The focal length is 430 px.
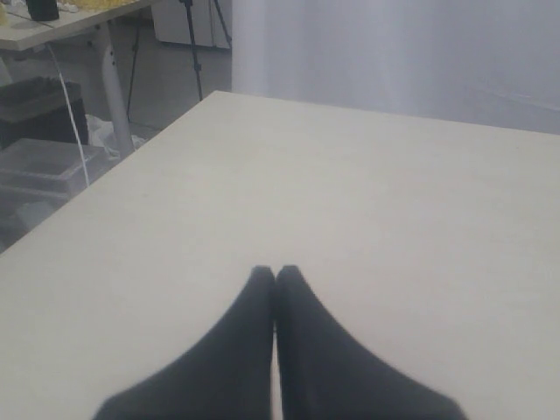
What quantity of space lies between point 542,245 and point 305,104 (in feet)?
1.314

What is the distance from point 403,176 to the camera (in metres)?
0.507

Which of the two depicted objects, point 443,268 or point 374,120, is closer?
point 443,268

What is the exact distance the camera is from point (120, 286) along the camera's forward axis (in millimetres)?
362

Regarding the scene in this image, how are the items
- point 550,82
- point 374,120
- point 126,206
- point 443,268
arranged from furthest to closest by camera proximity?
point 550,82
point 374,120
point 126,206
point 443,268

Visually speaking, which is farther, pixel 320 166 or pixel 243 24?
pixel 243 24

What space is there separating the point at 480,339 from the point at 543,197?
22.8 centimetres

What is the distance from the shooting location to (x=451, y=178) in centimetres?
50.2

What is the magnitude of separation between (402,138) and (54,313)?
1.503 ft

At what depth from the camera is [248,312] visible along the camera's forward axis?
3.50 inches

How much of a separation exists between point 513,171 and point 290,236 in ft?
0.958

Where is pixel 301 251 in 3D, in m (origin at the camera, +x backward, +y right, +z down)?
(-0.397, 0.021, 0.056)

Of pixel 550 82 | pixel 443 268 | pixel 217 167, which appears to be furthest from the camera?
pixel 550 82

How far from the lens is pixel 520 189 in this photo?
48.1 centimetres

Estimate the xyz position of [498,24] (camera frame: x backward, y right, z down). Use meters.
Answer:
(-0.774, 0.391, -0.295)

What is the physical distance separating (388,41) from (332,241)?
0.553 metres

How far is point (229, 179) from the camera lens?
49.8cm

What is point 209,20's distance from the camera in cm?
312.6

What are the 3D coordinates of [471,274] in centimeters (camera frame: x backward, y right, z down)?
(-37.2, 16.5, 7.2)

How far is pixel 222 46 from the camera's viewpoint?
321.5 cm

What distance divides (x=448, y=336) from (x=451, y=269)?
0.075 metres

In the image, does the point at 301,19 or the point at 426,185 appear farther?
the point at 301,19

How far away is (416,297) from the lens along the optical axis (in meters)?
0.350
